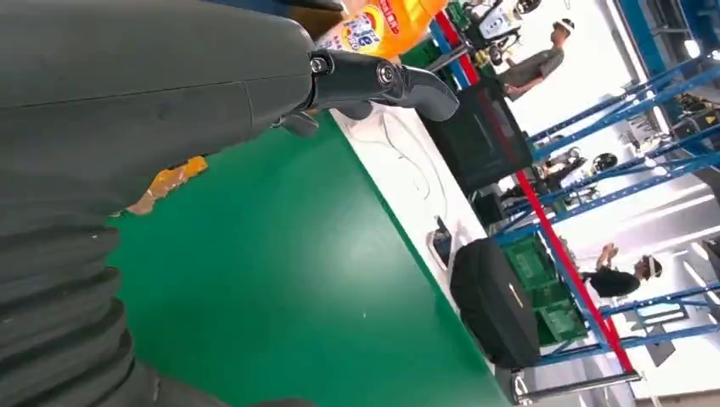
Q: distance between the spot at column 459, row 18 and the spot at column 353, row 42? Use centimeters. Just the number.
377.2
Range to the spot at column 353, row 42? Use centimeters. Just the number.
48.3
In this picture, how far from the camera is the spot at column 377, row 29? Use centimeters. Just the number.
47.3
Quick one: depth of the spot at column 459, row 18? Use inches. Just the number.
145.8
